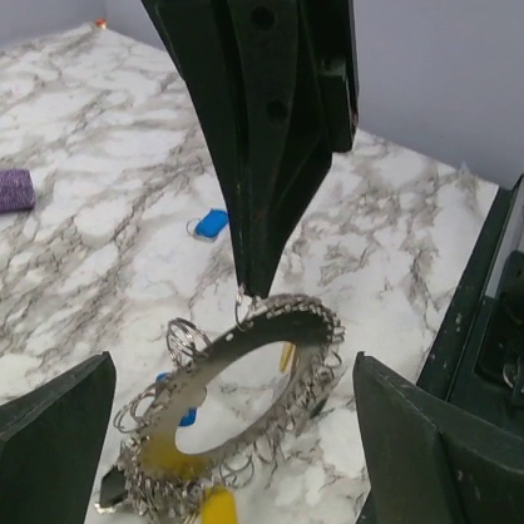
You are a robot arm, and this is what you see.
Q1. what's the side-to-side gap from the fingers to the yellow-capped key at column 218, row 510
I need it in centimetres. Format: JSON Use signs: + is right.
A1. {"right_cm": -1.6}

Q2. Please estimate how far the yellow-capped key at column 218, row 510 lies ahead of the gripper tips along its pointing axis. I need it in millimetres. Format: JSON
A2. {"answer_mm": 17}

